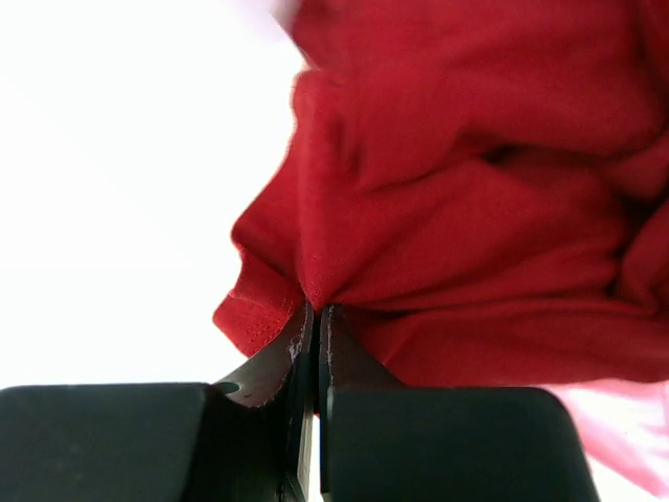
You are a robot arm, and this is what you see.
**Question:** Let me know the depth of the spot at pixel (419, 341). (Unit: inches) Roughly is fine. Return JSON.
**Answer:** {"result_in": 6}

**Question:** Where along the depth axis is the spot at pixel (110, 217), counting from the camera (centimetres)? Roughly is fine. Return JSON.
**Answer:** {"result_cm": 35}

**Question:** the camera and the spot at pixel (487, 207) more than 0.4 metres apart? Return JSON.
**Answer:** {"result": false}

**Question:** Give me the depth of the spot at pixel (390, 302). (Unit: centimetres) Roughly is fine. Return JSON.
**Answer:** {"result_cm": 16}

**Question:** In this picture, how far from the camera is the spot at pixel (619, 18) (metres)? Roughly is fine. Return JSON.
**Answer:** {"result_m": 0.16}

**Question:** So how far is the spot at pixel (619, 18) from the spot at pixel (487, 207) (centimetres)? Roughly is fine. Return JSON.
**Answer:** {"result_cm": 9}

